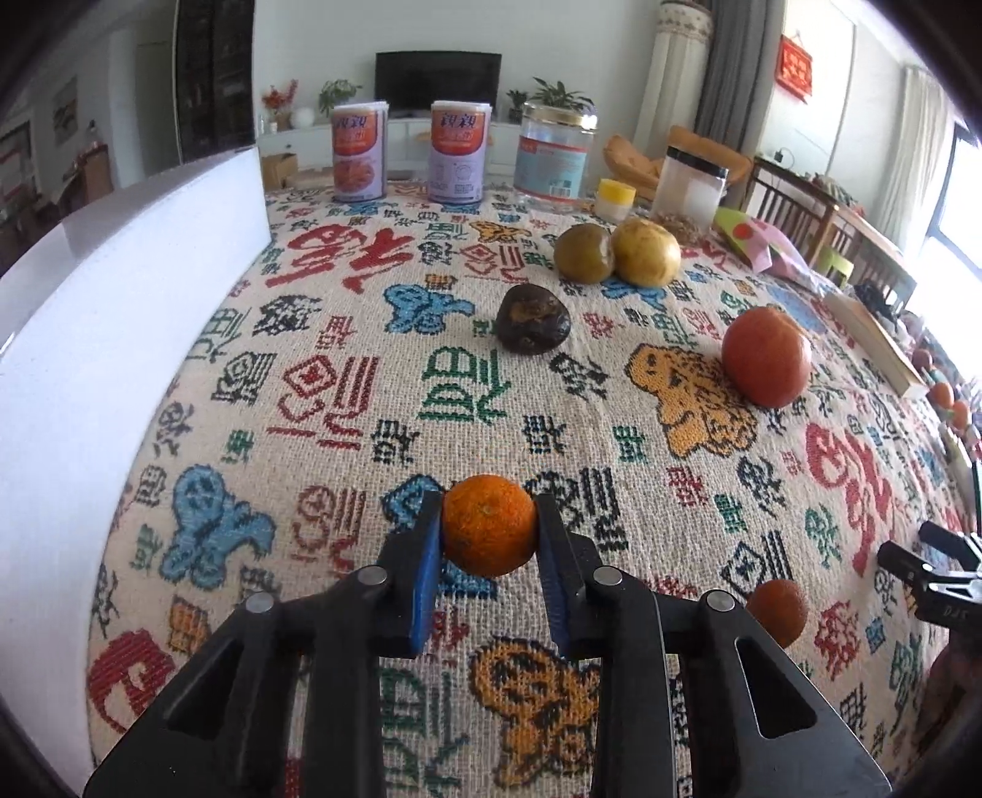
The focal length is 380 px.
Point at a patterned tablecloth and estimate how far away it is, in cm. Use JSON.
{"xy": [344, 393], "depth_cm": 17.7}
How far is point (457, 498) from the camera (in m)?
0.10
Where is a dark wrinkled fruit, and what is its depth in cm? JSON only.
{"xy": [533, 320], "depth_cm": 19.5}
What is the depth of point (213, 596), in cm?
10.2
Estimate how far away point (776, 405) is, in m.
0.19
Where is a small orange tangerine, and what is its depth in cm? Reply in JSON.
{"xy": [490, 525], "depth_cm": 9.3}
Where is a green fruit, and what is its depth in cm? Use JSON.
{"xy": [583, 252], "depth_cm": 25.0}
